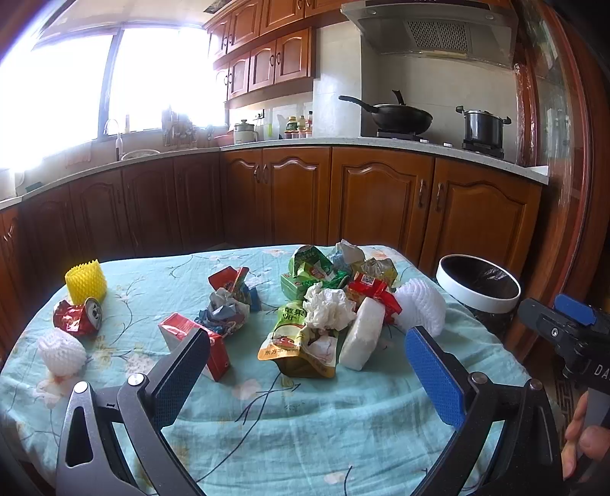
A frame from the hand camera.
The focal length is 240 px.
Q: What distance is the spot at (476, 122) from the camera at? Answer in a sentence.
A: The range from the camera to the spot at (476, 122) is 715mm.
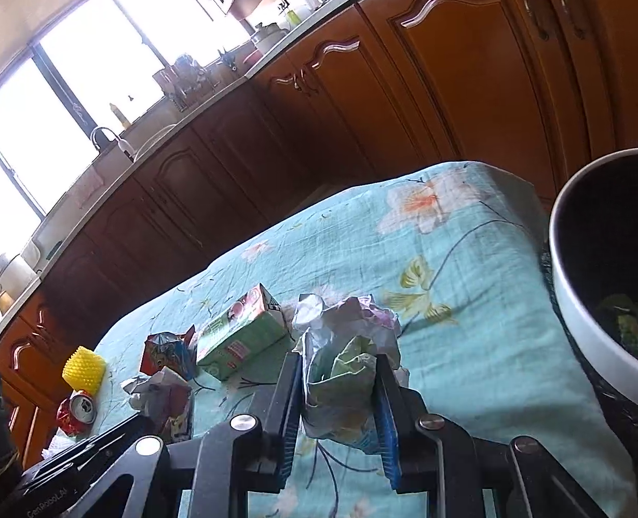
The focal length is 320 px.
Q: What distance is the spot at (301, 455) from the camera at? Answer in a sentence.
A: The range from the camera to the spot at (301, 455) is 171mm.
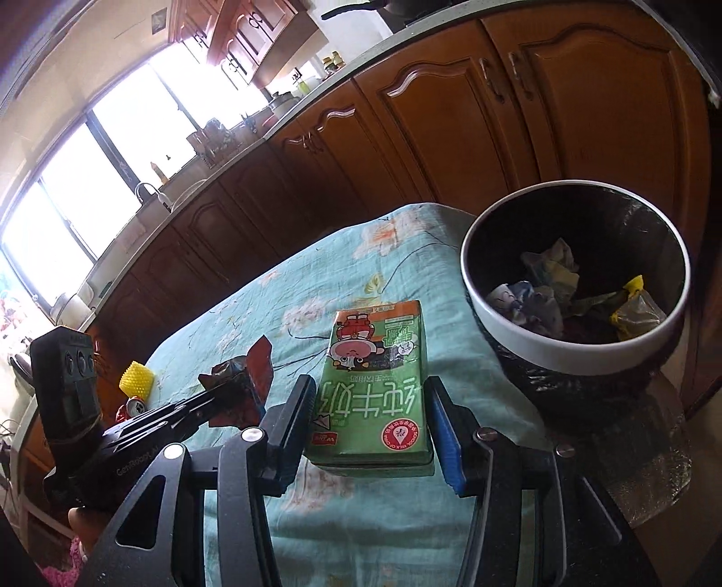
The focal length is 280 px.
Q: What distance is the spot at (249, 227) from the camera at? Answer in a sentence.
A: The range from the camera to the spot at (249, 227) is 1438mm.
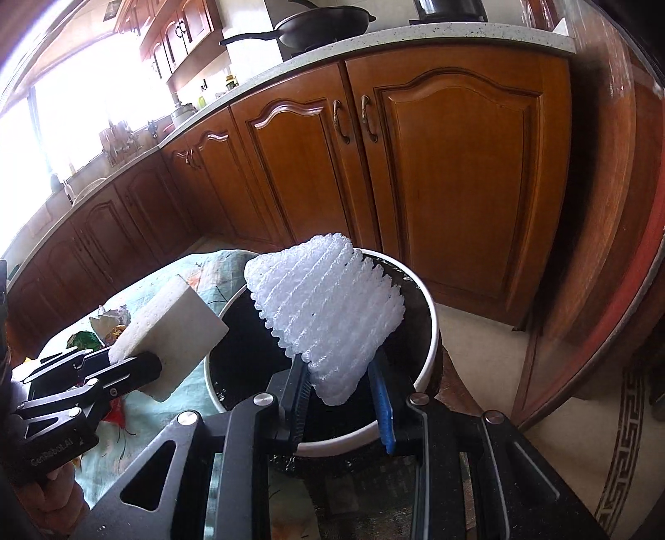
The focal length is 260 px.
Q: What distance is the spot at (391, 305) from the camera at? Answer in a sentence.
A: The range from the camera to the spot at (391, 305) is 119mm.
